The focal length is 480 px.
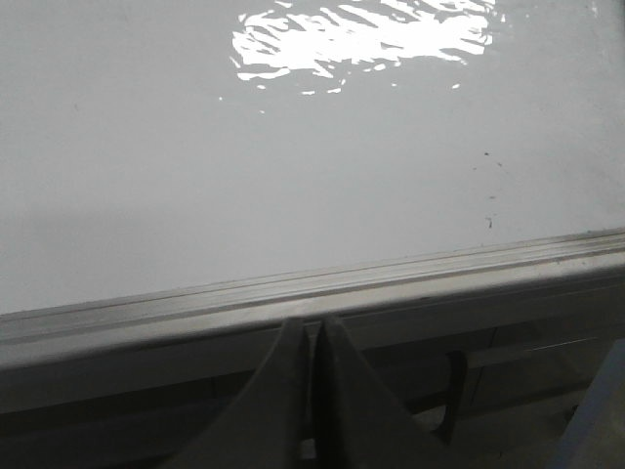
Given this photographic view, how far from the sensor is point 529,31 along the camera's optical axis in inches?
9.36

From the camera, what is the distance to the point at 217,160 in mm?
201

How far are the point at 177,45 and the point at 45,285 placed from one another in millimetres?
110

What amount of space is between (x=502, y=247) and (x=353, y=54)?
0.361 ft

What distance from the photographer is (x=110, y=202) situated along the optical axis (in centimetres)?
19.2

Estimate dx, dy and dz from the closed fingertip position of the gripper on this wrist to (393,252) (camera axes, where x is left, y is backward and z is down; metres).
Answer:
(-0.035, -0.091, -0.017)

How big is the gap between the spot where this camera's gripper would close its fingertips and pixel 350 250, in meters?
0.092

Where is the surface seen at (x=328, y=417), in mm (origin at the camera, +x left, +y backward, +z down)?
(-3, -80, 34)

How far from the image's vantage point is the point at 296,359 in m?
0.090

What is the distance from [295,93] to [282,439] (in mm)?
169

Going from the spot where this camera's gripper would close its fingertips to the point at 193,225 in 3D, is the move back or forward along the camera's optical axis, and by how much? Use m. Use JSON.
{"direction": "forward", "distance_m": 0.077}

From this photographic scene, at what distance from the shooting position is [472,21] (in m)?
0.233

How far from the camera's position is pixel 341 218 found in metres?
0.207

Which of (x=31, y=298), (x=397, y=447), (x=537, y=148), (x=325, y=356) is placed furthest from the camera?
(x=537, y=148)

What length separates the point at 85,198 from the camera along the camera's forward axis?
190 millimetres

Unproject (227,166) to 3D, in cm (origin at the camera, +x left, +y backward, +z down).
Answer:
(3.6, -20.1, -2.0)

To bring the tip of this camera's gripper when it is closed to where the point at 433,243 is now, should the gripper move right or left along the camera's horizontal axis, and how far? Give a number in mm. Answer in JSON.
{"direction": "right", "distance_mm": 53}

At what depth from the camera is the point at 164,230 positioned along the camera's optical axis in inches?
7.56

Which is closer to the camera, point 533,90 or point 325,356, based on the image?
point 325,356

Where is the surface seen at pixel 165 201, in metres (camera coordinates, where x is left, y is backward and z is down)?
(0.059, -0.194, -0.005)

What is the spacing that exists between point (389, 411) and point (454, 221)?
0.501ft

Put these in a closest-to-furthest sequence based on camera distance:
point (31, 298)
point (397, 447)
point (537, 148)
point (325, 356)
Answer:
point (397, 447) → point (325, 356) → point (31, 298) → point (537, 148)

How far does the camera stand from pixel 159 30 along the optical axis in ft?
0.676

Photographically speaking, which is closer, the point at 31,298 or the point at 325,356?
the point at 325,356

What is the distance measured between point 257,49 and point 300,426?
0.582ft

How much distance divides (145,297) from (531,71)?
0.204m

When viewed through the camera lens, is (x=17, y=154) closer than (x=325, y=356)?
No
